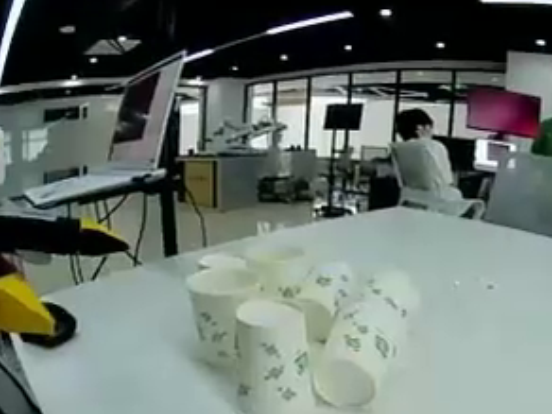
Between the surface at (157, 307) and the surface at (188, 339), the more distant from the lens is the surface at (157, 307).
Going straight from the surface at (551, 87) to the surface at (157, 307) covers 511.3 cm.
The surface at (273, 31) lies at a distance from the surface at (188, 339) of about 496.9 cm.
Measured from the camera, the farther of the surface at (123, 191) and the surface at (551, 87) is the surface at (551, 87).
